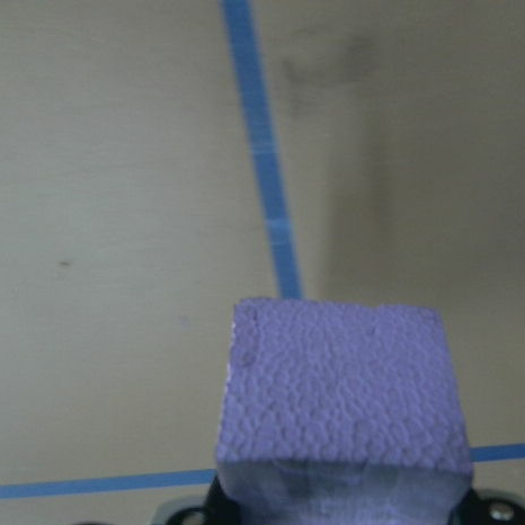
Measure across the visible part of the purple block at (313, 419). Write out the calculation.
Real size ≈ 5.6 cm
Edges: (222, 419), (463, 419)
Apparent size = 463 − 222 = 241 px
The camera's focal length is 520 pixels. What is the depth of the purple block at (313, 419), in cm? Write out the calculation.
Depth = focal length × real size / apparent size = 520 × 5.6 / 241 = 12.1 cm
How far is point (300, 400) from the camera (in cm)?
12.2
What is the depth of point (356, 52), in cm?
18.0
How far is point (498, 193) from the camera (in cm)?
20.1
